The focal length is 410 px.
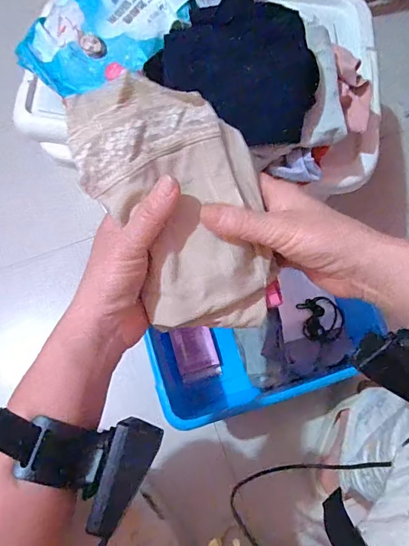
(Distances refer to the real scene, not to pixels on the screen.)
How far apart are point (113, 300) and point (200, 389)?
0.458 meters

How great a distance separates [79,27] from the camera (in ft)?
1.461

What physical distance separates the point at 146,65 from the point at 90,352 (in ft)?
1.064

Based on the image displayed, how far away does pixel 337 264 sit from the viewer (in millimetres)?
277

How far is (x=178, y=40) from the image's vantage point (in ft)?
1.400

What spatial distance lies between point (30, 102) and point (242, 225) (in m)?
0.389

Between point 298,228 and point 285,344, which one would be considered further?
point 285,344

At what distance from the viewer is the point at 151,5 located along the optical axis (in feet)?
1.527

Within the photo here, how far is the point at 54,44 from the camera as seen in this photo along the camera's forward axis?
1.469 feet

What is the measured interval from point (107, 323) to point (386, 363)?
19.5cm

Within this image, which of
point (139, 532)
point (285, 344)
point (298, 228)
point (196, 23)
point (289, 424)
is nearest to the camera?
point (298, 228)

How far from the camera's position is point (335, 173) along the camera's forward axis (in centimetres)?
54.7

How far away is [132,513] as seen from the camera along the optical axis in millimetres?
359

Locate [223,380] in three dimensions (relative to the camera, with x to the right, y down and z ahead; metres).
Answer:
(0.033, 0.185, 0.708)

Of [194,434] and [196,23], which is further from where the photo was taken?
[194,434]

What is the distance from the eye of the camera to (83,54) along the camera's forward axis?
1.452 feet

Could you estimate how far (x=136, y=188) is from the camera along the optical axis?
11.12 inches

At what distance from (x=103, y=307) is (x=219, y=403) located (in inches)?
18.71

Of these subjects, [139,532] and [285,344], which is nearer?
[139,532]

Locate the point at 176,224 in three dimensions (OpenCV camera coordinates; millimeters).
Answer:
(-20, -35, 303)

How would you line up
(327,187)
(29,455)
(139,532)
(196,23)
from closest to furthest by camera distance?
1. (29,455)
2. (139,532)
3. (196,23)
4. (327,187)

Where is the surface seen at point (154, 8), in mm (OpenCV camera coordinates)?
(-56, -296, 463)

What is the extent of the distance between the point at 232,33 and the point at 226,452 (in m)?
0.610
